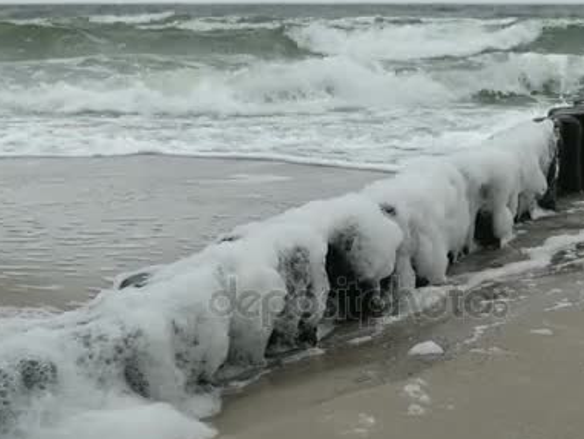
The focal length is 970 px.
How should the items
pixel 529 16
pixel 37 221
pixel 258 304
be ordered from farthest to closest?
pixel 529 16 → pixel 37 221 → pixel 258 304

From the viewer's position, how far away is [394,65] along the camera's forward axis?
18122mm

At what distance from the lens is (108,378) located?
2510mm

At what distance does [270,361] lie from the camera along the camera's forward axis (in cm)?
309

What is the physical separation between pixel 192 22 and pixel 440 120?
19458mm

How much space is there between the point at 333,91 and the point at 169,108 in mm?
2867

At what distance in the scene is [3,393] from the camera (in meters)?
2.24

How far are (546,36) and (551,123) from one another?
20.2 m

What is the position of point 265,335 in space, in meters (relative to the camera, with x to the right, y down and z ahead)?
(-0.08, 0.36, 3.04)

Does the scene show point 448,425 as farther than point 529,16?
No

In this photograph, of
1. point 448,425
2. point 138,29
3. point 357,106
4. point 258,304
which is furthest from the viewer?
point 138,29

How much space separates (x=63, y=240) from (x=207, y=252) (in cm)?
209

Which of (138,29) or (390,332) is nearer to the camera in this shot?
(390,332)

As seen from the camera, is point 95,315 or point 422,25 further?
point 422,25

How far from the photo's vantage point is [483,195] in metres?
4.53

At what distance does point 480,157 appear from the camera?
4.56 meters

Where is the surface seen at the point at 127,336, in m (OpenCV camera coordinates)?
(-0.42, 0.30, 2.56)

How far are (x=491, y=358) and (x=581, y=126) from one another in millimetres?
3420

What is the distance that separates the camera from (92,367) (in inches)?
97.8

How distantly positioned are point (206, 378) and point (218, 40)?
20.9 meters

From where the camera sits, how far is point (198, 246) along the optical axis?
4830 mm

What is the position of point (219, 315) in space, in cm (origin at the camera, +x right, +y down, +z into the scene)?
(-21, 28, 283)

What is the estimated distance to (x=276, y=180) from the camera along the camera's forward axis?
268 inches
